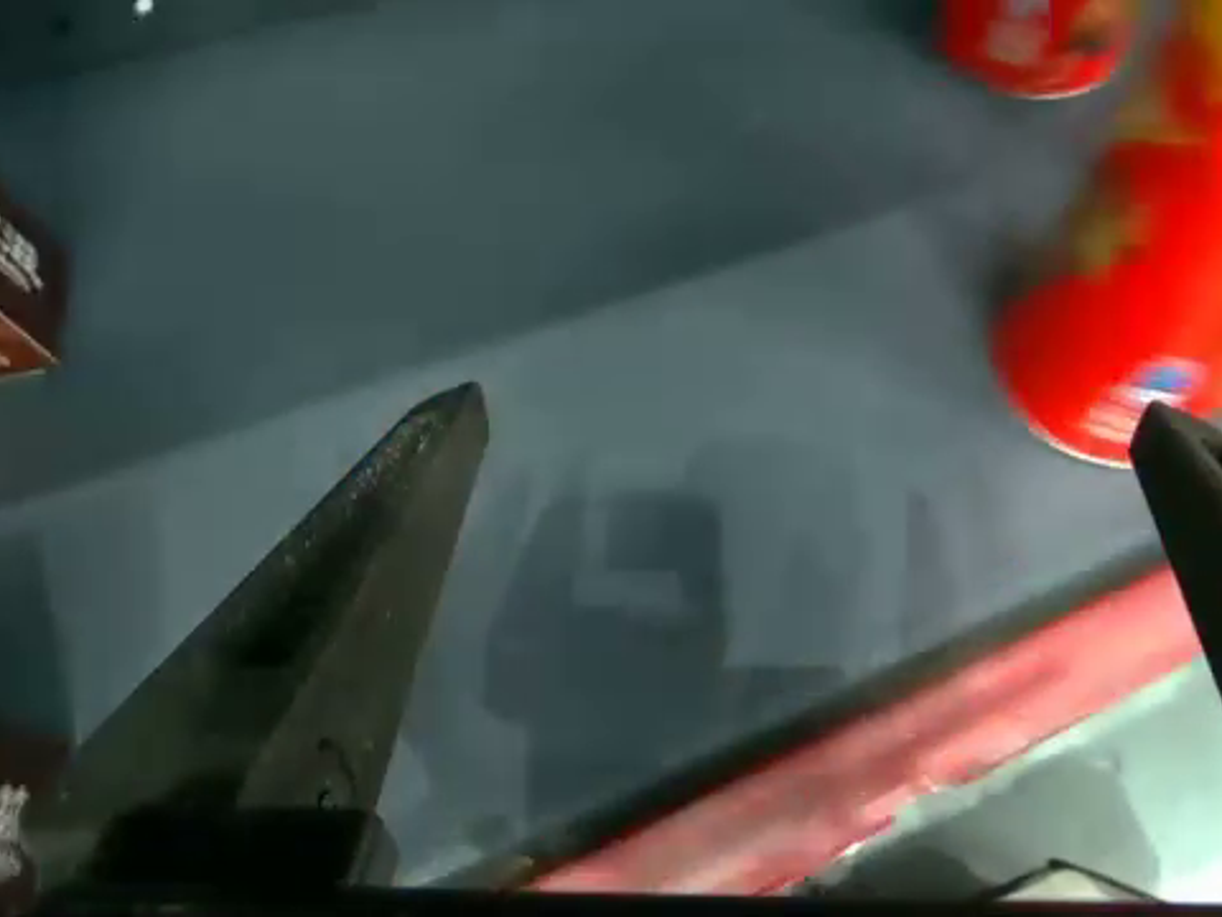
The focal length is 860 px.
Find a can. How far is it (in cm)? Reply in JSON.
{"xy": [1039, 47], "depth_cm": 28.5}
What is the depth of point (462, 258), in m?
0.258
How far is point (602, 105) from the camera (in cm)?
28.9
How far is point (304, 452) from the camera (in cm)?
22.6
